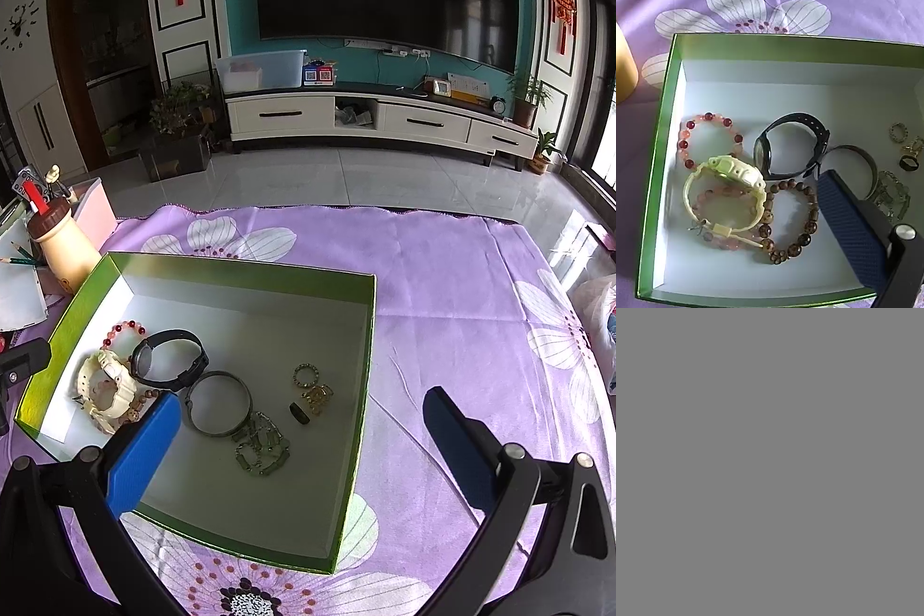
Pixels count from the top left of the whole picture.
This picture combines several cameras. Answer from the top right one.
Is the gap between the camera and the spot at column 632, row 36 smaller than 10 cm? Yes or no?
no
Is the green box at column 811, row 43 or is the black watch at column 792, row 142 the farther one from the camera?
black watch
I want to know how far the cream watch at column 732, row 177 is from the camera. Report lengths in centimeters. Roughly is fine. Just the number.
21
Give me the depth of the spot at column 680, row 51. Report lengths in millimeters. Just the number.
230
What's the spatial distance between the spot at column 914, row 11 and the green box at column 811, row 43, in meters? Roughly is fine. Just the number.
0.28
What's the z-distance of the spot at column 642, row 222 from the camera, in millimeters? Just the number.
158
